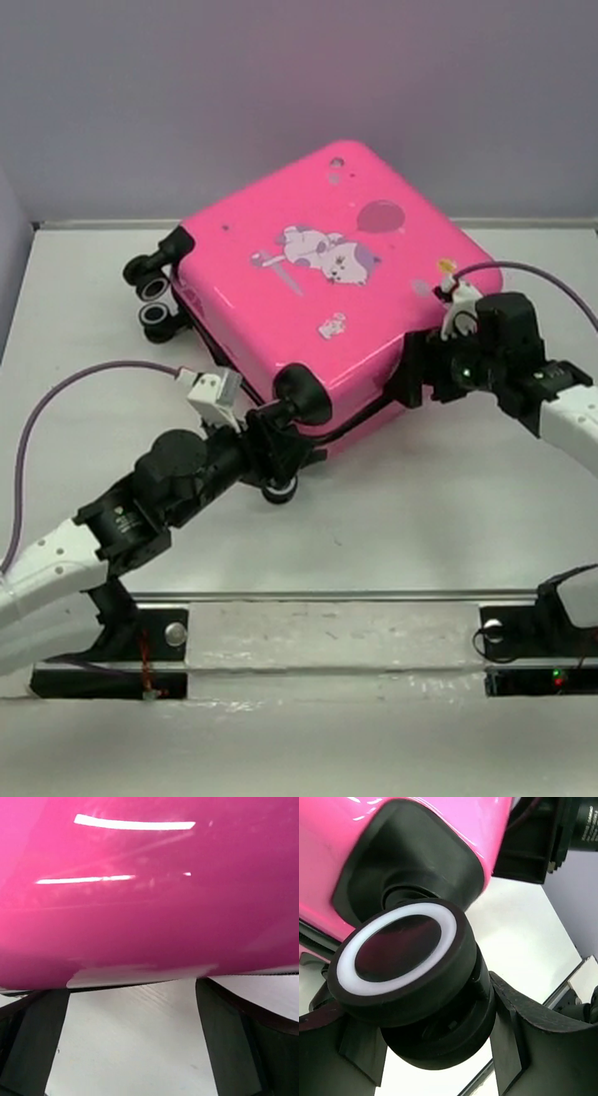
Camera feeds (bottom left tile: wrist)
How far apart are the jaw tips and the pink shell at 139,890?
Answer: The gap is 0.094 meters.
